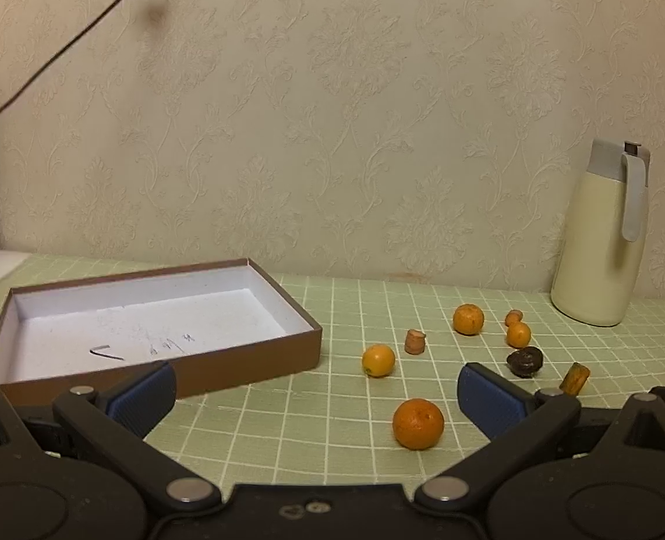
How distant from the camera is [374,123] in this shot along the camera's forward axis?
1.996ft

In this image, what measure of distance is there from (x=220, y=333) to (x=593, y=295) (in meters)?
0.521

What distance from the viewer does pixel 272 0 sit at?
0.539m

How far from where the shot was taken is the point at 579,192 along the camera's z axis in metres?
0.568

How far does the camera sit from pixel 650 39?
53.0 cm

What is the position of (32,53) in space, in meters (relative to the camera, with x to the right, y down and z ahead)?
(-0.517, -0.373, 0.545)

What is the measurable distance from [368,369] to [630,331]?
44.9 cm

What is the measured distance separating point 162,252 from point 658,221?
903 millimetres

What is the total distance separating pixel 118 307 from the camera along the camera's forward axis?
51.3 cm

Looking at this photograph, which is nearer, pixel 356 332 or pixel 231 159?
pixel 356 332

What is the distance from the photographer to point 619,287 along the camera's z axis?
1.773 feet

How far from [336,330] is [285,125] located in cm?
30.8

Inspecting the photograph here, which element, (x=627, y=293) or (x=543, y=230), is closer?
(x=627, y=293)

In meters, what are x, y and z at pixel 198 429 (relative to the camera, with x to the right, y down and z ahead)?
(-0.112, 0.135, 0.338)

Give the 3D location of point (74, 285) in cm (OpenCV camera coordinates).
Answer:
(-32.5, 2.1, 47.8)

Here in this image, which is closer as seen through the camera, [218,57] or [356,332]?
[356,332]

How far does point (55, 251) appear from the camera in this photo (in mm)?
677

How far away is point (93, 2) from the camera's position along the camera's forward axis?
523mm

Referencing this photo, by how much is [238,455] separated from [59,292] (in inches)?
12.98

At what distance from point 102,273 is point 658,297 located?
1.027 meters

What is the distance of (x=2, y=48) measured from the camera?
53.5 centimetres
